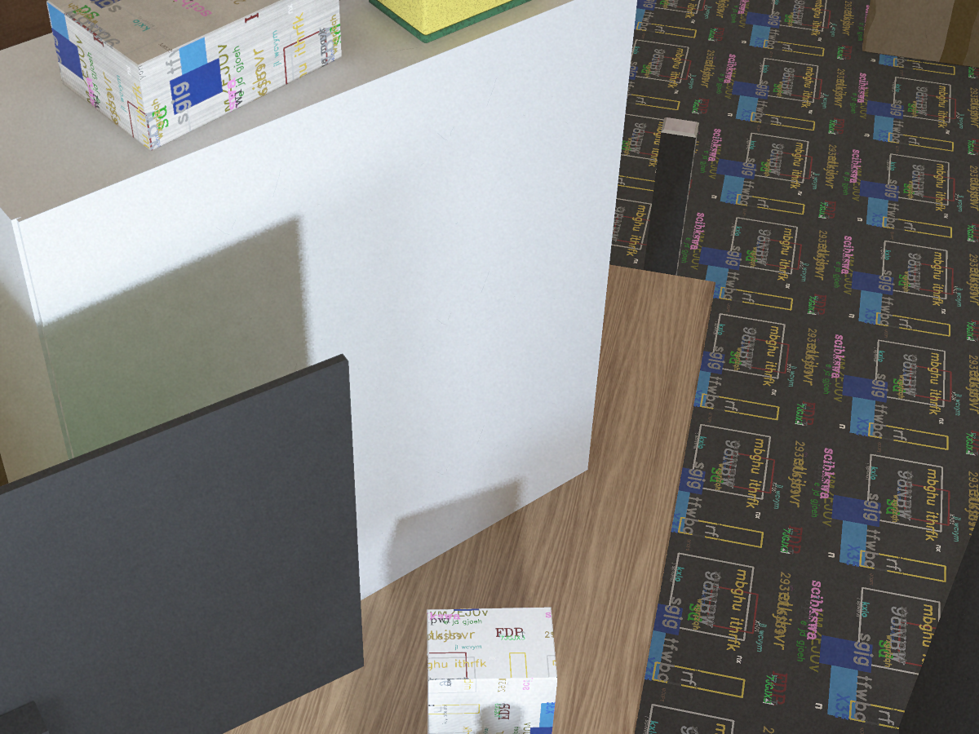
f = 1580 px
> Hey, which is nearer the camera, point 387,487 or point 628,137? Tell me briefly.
From the camera's viewpoint, the closer of point 387,487 and point 628,137 is point 387,487.
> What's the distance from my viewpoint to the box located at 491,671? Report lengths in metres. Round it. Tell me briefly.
The box located at 491,671 has a depth from the camera of 1.2 metres.
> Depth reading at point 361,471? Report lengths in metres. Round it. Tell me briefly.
The distance between the lens and point 361,471 is 1.3 metres.
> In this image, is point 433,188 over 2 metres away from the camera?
No
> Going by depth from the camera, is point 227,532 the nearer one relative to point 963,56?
Yes
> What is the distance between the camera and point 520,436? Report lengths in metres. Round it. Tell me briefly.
In camera coordinates, point 520,436 has a depth of 1.4 metres.
